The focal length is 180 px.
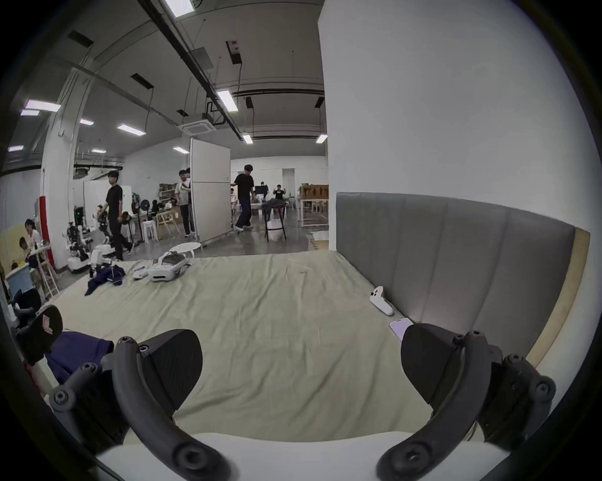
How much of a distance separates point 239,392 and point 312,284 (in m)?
0.510

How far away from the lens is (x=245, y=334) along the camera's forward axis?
1.469 feet

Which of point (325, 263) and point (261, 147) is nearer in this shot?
point (325, 263)

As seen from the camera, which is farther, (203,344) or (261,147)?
(261,147)

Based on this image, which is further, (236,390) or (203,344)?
(203,344)

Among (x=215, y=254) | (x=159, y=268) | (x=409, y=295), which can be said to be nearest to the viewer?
(x=409, y=295)

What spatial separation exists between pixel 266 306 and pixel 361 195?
0.602 metres

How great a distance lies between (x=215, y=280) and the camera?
757 millimetres

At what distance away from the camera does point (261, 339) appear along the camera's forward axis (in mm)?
434

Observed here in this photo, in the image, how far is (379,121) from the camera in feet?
1.935

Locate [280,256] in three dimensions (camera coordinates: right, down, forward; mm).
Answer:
(-128, 91, 1087)

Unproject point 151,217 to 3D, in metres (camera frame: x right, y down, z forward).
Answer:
(-4.321, -0.685, 3.948)

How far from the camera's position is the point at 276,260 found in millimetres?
1014

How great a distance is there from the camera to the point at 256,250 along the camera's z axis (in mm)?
2821

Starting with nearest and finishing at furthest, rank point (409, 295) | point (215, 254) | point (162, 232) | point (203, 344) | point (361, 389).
point (361, 389) → point (203, 344) → point (409, 295) → point (215, 254) → point (162, 232)

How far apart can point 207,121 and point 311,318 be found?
5980mm

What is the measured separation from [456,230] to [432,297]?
0.184 m

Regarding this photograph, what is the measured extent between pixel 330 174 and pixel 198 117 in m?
5.194

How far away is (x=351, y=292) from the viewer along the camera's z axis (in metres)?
0.653

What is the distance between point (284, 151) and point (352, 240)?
23.492 feet

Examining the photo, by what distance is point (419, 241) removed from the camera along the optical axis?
1.368ft

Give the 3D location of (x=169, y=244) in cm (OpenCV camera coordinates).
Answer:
(-295.4, 6.6, 329.5)

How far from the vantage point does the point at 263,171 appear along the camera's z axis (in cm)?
676.1
